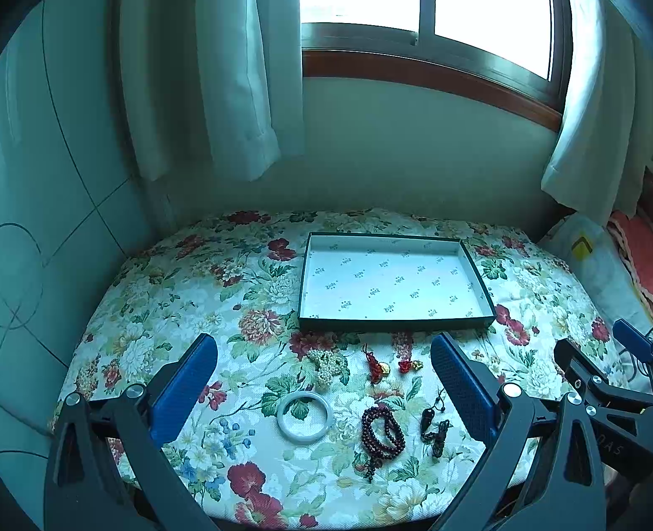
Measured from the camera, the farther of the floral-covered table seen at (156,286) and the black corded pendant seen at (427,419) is the floral-covered table.
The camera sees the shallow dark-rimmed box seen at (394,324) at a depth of 36.7 cm.
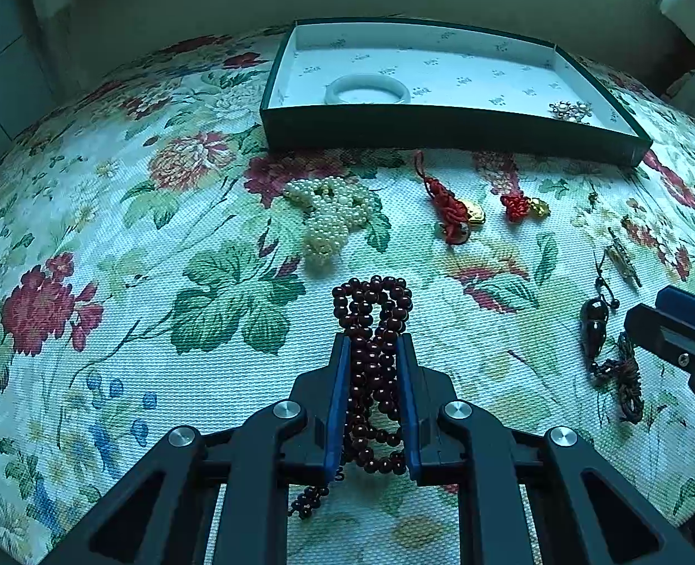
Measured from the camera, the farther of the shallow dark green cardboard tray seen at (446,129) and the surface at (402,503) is the shallow dark green cardboard tray seen at (446,129).
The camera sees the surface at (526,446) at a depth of 6.8 cm.
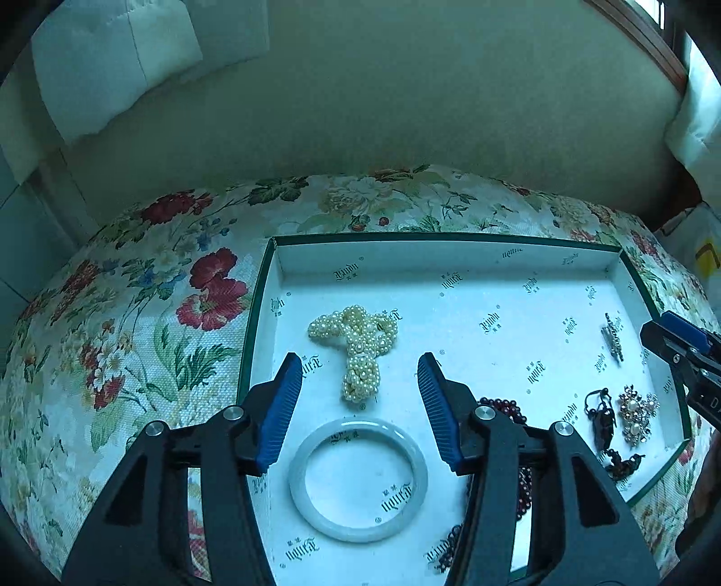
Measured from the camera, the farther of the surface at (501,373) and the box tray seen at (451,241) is the box tray seen at (451,241).
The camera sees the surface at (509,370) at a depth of 15.6 cm.
